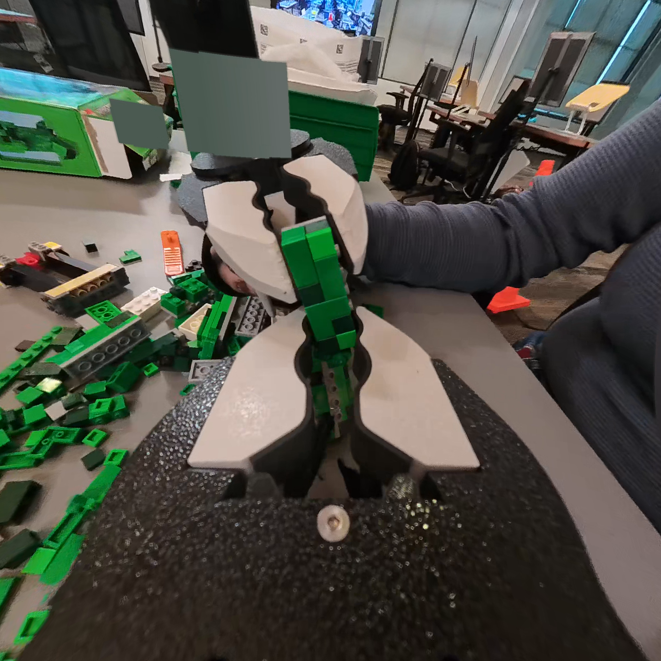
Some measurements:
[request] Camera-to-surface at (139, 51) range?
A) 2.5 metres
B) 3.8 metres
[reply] B) 3.8 metres
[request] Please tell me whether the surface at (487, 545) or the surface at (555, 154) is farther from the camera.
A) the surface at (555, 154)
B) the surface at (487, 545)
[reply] A) the surface at (555, 154)
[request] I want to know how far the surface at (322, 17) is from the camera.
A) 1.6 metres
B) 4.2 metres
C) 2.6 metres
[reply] B) 4.2 metres
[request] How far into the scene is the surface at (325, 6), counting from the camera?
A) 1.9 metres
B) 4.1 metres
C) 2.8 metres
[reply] B) 4.1 metres
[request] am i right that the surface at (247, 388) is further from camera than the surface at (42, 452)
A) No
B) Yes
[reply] A) No
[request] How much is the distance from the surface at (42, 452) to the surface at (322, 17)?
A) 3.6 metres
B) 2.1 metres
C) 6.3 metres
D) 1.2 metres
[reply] C) 6.3 metres
